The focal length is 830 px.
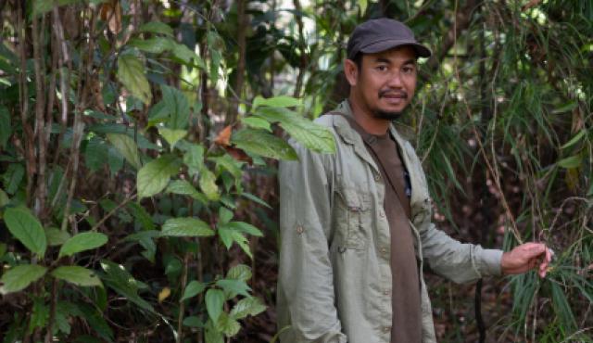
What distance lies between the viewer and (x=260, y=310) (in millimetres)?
2354

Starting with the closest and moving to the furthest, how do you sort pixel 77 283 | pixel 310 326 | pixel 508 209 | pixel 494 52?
1. pixel 77 283
2. pixel 310 326
3. pixel 508 209
4. pixel 494 52

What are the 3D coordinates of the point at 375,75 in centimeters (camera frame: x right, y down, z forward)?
(25, -30, 261)

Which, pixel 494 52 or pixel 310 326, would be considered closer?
pixel 310 326

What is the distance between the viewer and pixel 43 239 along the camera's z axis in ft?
5.91

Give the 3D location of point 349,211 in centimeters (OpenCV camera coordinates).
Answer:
(16, 12, 247)

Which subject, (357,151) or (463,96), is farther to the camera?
(463,96)

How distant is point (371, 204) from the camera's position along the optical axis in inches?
98.7

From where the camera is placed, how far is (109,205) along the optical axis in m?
2.34

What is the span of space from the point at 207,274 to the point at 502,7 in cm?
166

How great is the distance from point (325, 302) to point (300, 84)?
4.79ft

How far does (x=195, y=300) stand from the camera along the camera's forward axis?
3.42m

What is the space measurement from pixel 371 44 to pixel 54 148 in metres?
1.01

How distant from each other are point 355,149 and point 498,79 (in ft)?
4.40

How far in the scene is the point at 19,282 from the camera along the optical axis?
1715mm

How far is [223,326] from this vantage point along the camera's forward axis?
229cm

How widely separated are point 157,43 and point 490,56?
2043 millimetres

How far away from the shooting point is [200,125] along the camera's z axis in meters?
2.44

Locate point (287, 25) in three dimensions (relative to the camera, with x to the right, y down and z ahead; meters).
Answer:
(-0.05, -0.75, 4.25)

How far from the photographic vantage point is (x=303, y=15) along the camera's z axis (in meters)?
3.48

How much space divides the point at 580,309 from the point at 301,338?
5.03 feet

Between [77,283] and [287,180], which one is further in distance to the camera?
[287,180]

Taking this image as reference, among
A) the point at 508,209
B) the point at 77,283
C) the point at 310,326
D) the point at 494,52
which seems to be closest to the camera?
the point at 77,283
